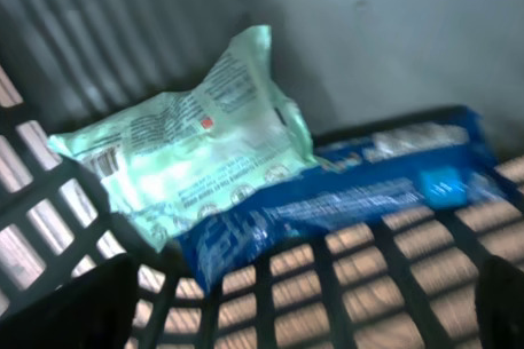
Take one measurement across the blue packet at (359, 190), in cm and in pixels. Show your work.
Real size ~ 17.4 cm
Endpoints: (181, 245), (491, 150)
Size in the image = sqrt((491 - 181)**2 + (245 - 150)**2) = 324 px
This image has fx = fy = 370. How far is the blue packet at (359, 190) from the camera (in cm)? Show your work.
Depth = focal length * real size / size in the image = 370 * 17.4 / 324 = 19.9 cm
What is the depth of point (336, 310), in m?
0.17
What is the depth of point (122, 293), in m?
0.08
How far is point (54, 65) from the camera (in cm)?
19.4
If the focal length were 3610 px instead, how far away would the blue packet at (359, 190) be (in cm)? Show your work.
Depth = focal length * real size / size in the image = 3610 * 17.4 / 324 = 193.9 cm
